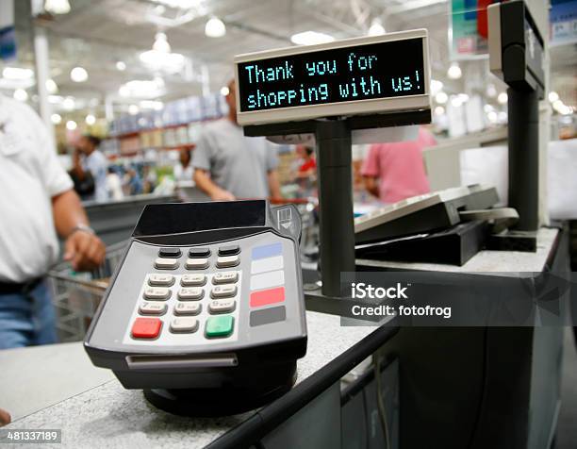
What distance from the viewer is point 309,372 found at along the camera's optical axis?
58 centimetres

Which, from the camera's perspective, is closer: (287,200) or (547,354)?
(547,354)

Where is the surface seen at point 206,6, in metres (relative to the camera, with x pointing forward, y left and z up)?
(7.06, 1.23, 3.30)

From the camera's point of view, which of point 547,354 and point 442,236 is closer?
point 442,236

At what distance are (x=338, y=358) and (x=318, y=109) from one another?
0.38 meters

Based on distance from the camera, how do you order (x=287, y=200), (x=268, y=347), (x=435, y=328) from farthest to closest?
(x=287, y=200), (x=435, y=328), (x=268, y=347)

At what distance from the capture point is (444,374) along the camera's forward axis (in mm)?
1051

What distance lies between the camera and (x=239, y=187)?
2.72 m

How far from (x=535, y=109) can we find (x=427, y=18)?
773cm

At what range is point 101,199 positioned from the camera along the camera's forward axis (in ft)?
18.2

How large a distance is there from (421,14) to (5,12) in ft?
21.4

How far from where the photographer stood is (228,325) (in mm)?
462

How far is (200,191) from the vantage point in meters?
2.72

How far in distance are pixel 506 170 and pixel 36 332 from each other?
1478 millimetres

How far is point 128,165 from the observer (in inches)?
322

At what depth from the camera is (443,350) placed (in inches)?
41.2

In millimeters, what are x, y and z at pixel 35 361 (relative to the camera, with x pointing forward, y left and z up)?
(958, 519, -281)

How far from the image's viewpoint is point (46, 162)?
5.04ft

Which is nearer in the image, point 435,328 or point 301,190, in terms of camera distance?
point 435,328

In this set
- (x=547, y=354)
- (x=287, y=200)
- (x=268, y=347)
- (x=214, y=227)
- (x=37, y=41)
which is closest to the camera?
(x=268, y=347)

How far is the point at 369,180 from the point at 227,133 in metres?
0.95

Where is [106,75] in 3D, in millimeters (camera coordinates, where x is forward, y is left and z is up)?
(11273, 4406, 3586)

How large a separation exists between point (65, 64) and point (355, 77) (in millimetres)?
11112
